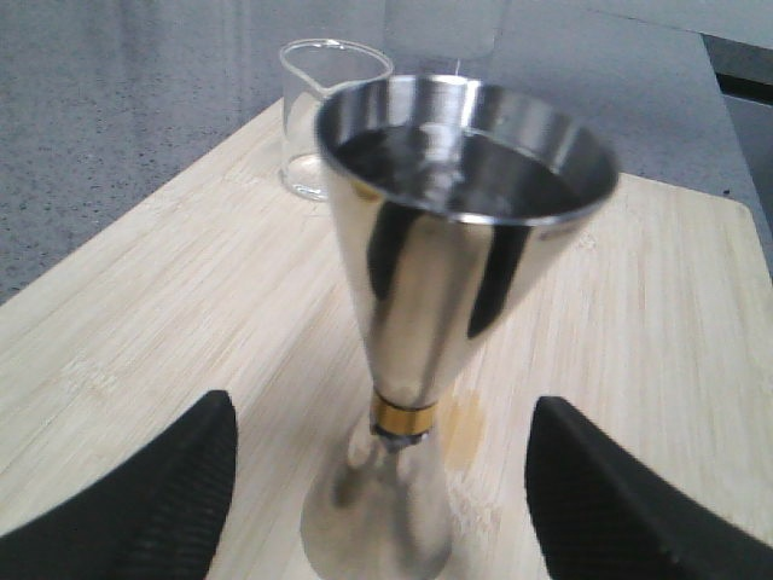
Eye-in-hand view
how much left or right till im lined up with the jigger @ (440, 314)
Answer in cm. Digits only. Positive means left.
-0.9
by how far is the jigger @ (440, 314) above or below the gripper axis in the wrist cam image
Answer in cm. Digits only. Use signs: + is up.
+3.2
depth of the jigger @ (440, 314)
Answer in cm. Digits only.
9.4
